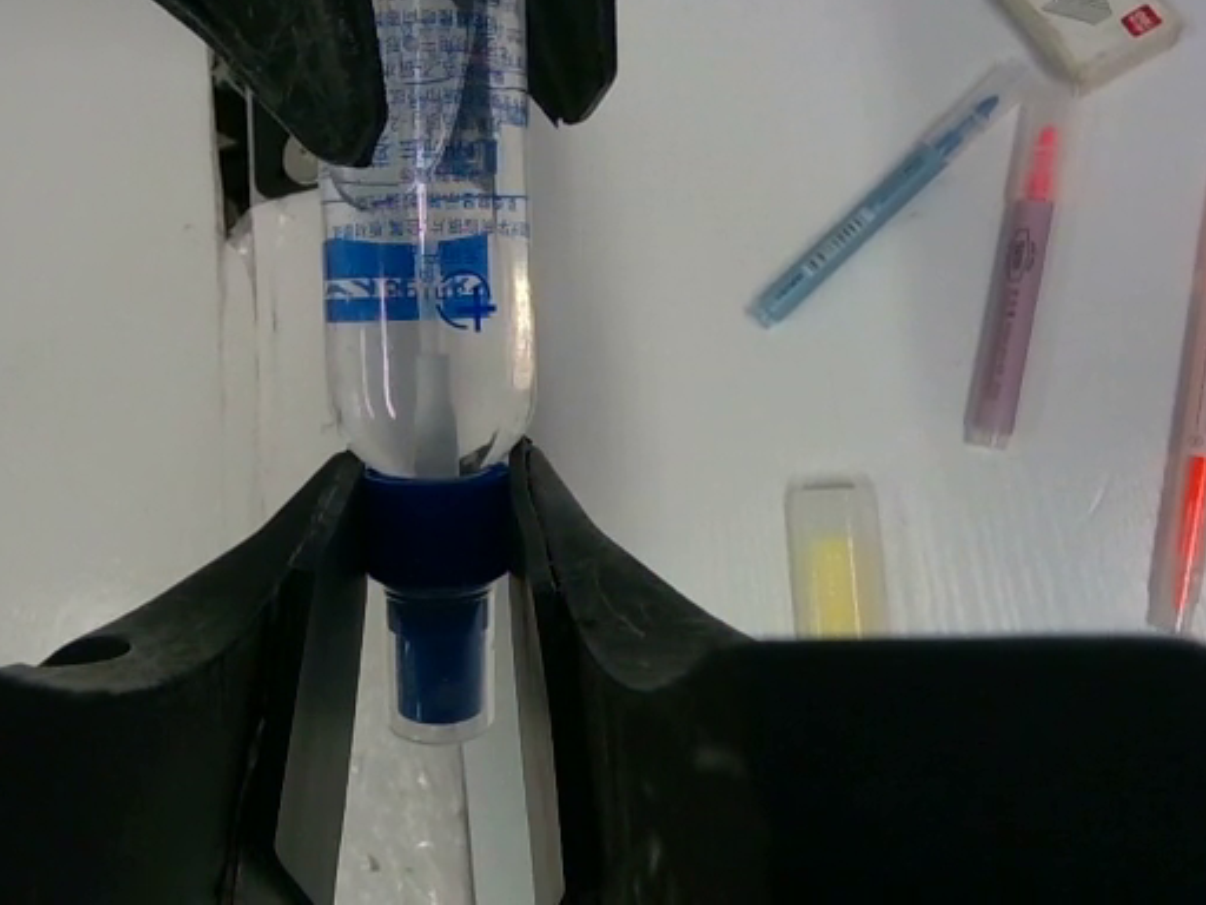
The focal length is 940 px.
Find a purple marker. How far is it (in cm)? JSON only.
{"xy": [1047, 109], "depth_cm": 29.9}
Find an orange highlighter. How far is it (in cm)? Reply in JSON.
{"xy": [1188, 498], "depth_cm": 26.7}
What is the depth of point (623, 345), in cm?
35.3
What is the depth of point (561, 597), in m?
0.086
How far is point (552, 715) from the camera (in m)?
0.067
